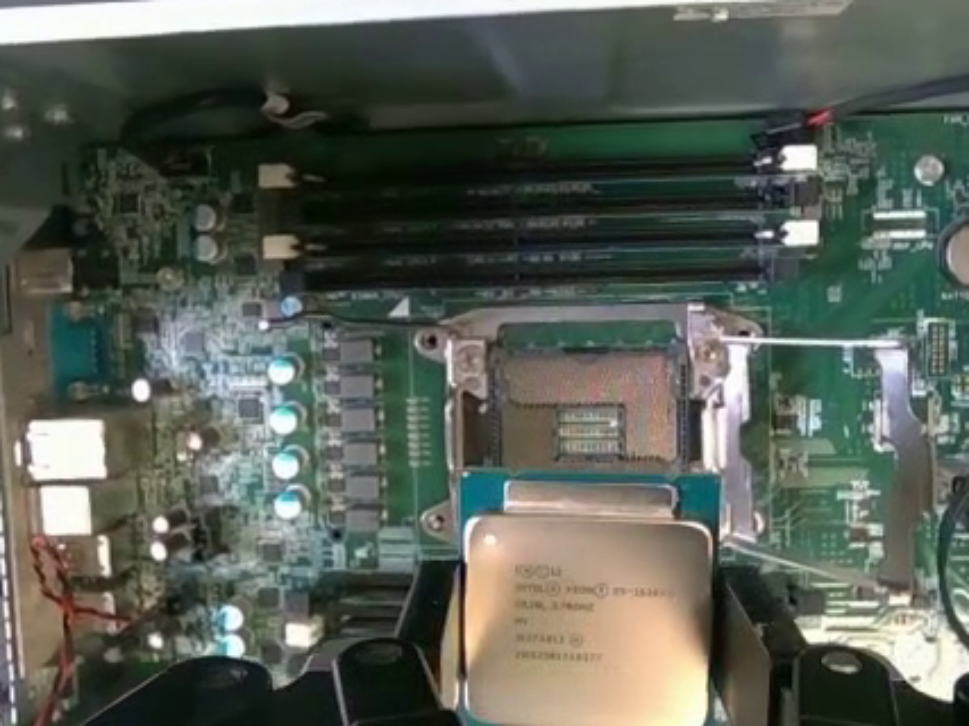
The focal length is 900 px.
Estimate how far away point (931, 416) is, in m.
0.266
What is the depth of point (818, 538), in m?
0.271
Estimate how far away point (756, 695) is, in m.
0.117
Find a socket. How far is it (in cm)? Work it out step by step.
Position in the image: (584, 409)
Edges: (446, 415), (743, 422)
Size in the image = sqrt((743 - 446)^2 + (422 - 415)^2) = 297 px
Physical size: about 8.8 cm
Depth = focal length * physical size / size in the image = 900 * 8.8 / 297 = 26.7 cm
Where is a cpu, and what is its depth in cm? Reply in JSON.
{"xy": [584, 625], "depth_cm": 14.2}
